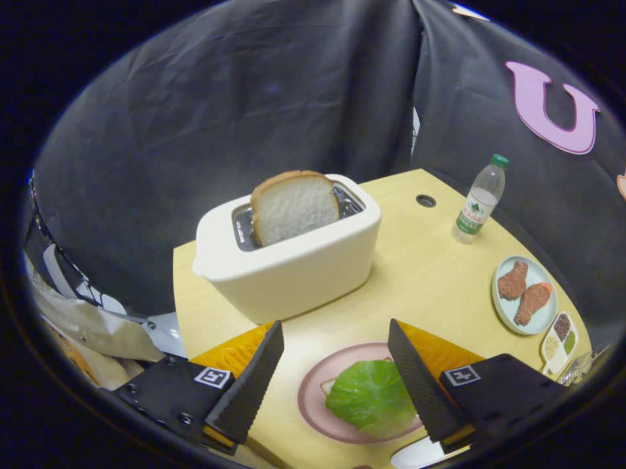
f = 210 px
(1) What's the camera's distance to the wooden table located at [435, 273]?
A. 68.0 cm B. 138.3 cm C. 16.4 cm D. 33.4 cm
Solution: D.
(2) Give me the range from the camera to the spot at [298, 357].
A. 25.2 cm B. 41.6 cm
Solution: A.
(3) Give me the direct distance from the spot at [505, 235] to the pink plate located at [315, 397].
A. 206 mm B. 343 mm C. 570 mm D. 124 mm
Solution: C.
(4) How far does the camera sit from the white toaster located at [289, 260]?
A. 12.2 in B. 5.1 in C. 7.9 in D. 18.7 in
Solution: C.
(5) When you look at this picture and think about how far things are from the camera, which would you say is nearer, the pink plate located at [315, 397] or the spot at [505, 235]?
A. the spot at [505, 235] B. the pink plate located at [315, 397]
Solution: B.
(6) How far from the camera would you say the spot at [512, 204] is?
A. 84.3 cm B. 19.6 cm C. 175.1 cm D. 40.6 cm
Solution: D.
